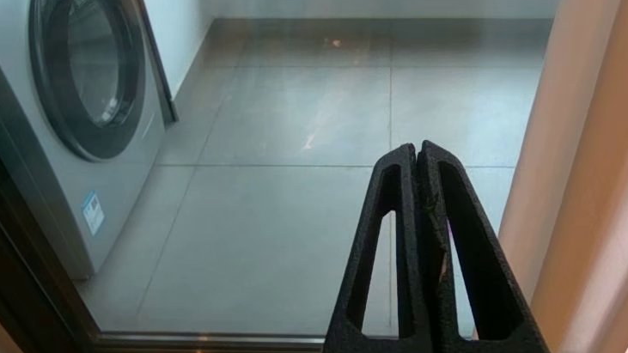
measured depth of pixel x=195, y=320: 122.7 centimetres
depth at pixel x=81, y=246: 123.5 centimetres
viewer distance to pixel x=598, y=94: 44.0 centimetres
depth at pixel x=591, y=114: 44.6 centimetres
